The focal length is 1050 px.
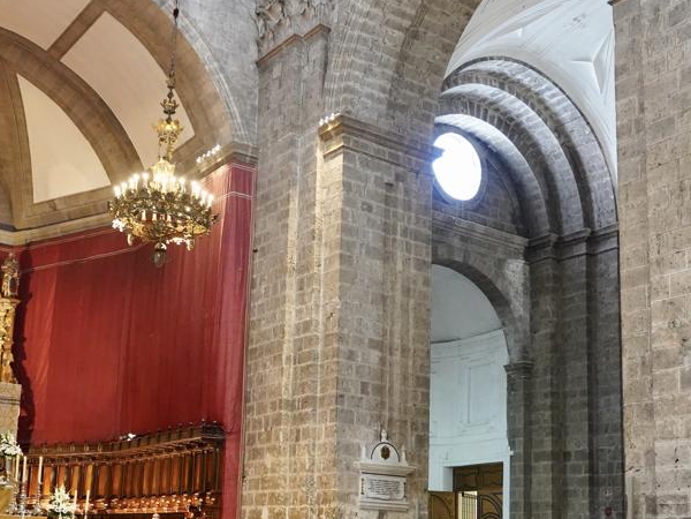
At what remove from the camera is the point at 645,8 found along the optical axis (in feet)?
35.3

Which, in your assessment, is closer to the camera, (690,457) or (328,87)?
(690,457)

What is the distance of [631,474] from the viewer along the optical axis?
9.88m

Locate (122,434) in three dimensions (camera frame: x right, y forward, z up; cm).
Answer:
(-392, 1830, -307)

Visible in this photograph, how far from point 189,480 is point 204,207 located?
5.01 meters

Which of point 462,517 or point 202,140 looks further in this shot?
point 462,517

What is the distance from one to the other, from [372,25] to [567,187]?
26.2 ft

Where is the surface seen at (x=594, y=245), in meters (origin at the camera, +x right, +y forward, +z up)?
(5.13, 21.84, 0.29)

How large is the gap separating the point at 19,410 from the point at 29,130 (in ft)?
18.8

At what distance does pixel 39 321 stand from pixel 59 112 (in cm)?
419

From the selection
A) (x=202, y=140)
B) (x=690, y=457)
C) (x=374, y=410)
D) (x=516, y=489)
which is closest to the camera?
(x=690, y=457)

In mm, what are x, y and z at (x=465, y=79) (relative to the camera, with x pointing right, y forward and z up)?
(2403, 21301, 3600)

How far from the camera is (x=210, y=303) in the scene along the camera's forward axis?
16.8m

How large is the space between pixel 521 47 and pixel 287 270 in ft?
26.5

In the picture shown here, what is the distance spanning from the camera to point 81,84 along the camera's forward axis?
789 inches

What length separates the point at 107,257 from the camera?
20.1 m

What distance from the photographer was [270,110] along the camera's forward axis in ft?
55.7

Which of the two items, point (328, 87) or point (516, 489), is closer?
point (328, 87)

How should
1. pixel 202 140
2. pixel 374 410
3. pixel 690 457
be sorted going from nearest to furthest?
1. pixel 690 457
2. pixel 374 410
3. pixel 202 140

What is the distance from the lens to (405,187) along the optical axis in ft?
52.7

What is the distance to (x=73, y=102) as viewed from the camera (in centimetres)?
2033

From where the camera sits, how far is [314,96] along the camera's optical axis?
16.1 meters

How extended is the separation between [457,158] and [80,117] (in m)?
7.80
